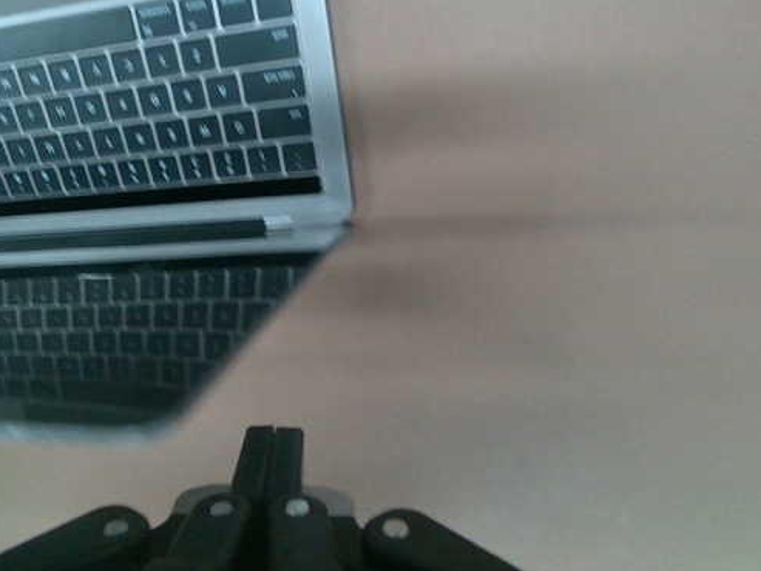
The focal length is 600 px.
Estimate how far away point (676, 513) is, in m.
0.350
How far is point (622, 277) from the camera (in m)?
0.298
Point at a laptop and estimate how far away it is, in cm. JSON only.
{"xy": [77, 76], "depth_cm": 30.8}
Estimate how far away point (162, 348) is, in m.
0.166
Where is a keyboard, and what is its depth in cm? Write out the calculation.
Position in the image: (167, 99)
Opposite edges: (61, 17), (88, 206)
Span in pixels = √((88 − 61)² + (206 − 17)²) = 191 px
True span ≈ 10.1 cm
Depth = focal length × true span / span in pixels = 600 × 10.1 / 191 = 31.7 cm
